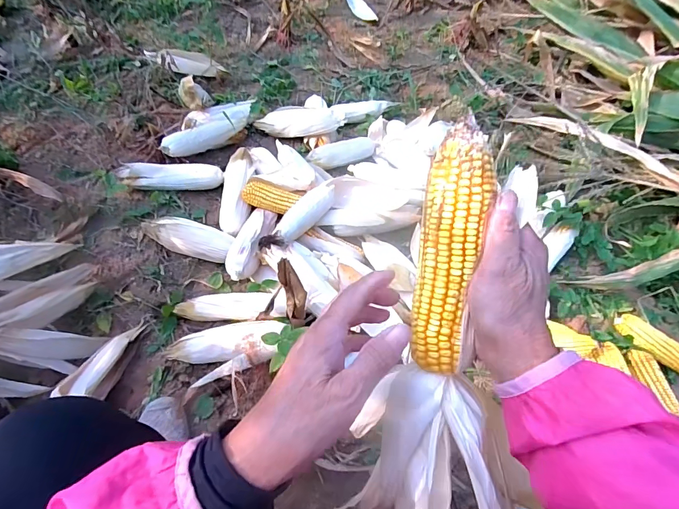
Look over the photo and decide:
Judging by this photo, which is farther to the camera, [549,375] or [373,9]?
[373,9]

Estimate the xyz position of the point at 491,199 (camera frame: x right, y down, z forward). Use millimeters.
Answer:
(105, -38, 266)

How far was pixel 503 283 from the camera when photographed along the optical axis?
245 mm

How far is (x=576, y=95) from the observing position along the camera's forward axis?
42.61 inches

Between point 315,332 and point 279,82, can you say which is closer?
point 315,332

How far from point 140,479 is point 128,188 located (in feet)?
2.660

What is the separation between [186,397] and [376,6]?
4.935ft

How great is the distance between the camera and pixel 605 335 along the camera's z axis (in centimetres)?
75.3

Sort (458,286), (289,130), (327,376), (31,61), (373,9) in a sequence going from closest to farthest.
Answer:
(327,376) → (458,286) → (289,130) → (31,61) → (373,9)

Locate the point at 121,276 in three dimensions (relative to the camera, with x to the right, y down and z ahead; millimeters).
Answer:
(-446, 45, 791)

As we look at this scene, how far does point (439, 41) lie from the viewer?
1.317m

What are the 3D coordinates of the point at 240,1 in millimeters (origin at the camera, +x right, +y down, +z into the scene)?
(-360, -924, 1407)

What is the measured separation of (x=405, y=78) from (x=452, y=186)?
1.095m

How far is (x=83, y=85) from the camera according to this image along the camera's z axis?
1.092m

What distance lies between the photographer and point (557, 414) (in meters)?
0.222

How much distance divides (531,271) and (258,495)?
21.5 cm

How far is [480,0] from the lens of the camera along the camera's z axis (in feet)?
4.177

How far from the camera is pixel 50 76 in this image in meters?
1.105

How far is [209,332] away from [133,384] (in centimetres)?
15.9

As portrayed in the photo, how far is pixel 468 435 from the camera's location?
0.284 m

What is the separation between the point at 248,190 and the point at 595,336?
0.766 meters

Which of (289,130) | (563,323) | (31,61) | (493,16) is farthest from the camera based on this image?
(493,16)

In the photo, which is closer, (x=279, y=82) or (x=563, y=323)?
(x=563, y=323)
